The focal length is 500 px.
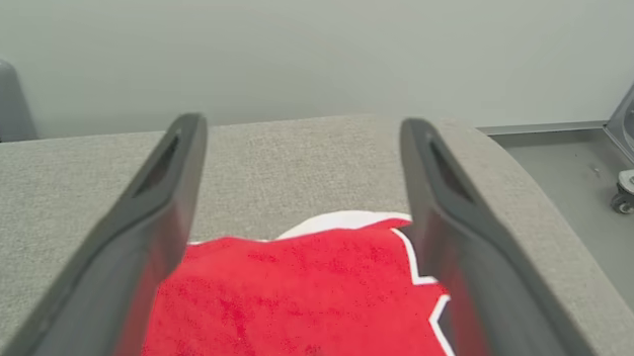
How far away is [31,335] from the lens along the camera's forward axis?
64mm

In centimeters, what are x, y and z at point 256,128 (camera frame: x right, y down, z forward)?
(-4.6, -3.9, 38.2)

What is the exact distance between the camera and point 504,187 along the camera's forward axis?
36.8 centimetres

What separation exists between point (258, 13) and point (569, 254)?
0.423 metres

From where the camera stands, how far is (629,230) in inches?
30.92

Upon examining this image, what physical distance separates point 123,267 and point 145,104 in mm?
624

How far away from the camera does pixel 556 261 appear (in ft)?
1.065

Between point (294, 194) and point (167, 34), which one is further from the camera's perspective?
point (167, 34)

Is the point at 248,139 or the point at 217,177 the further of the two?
the point at 248,139

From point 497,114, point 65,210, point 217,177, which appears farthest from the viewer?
point 497,114

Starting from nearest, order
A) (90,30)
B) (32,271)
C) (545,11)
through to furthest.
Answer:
1. (32,271)
2. (90,30)
3. (545,11)

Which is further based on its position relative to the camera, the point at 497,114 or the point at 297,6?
the point at 497,114

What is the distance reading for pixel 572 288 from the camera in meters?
0.311

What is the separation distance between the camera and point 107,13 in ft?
1.775

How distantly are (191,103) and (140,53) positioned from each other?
0.103m

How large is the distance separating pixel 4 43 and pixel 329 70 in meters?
0.397

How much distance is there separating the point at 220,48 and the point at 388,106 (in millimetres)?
273

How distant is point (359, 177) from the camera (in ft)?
1.133

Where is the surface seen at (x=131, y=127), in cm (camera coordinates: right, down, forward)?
(-25.6, -7.1, 68.0)

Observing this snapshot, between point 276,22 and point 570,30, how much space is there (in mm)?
436

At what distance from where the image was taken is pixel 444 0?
624 mm

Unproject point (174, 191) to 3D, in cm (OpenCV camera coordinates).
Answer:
(-2.4, 0.2, 8.5)

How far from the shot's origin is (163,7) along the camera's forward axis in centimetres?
55.0
